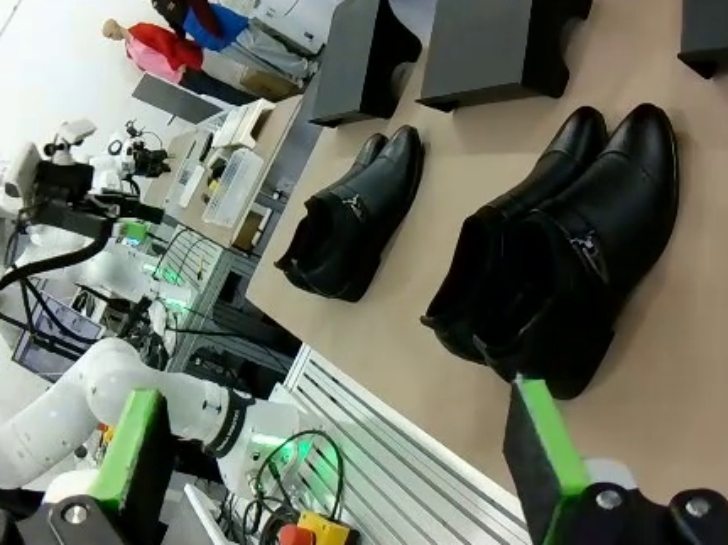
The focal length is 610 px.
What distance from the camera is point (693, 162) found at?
46.8 centimetres

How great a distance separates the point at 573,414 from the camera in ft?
1.567

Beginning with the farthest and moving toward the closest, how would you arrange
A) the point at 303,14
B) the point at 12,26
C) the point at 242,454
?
1. the point at 303,14
2. the point at 12,26
3. the point at 242,454

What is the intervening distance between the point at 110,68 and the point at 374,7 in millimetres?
3069

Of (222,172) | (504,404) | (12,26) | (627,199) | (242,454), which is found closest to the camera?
(627,199)

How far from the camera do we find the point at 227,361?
247.0cm

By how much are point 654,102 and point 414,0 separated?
3273mm

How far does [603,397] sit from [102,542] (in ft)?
1.445

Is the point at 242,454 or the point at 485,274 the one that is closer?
the point at 485,274

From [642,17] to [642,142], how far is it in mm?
206

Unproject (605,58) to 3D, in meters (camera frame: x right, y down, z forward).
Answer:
(0.271, -0.231, 0.612)

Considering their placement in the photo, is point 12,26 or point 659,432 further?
point 12,26

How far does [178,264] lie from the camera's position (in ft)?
8.135

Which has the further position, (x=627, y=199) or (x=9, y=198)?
(x=9, y=198)

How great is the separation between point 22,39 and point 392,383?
3589mm

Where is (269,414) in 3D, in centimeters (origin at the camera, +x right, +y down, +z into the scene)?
(-17.1, 26.2, 109.5)

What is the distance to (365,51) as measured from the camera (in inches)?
38.98

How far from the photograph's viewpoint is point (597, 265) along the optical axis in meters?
0.446

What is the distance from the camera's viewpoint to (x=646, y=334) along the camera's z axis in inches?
17.74

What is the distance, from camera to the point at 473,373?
23.61 inches

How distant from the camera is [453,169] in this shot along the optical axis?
2.578 feet

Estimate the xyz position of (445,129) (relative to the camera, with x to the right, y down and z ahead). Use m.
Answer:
(0.116, -0.202, 0.845)

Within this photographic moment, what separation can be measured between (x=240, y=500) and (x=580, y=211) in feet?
2.979
